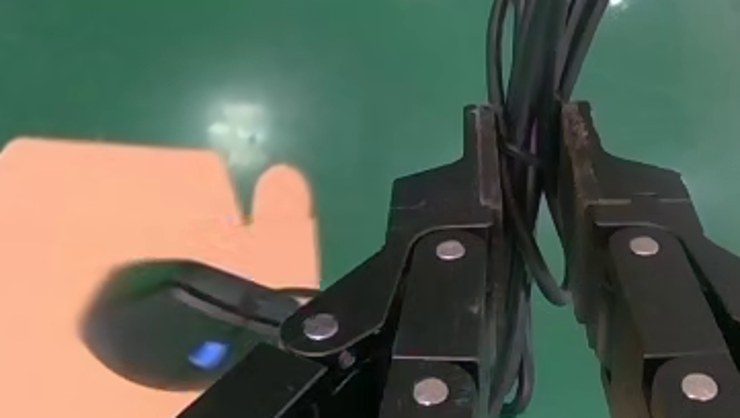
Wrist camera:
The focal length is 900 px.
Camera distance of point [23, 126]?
Approx. 59.5 cm.

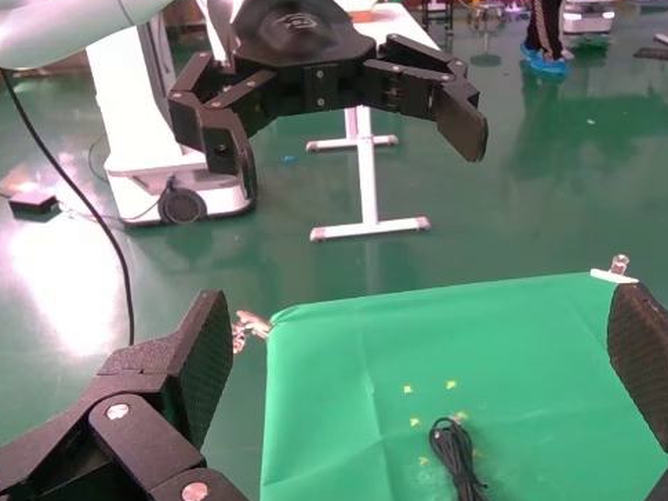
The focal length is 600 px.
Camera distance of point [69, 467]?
Approx. 9.7 cm.

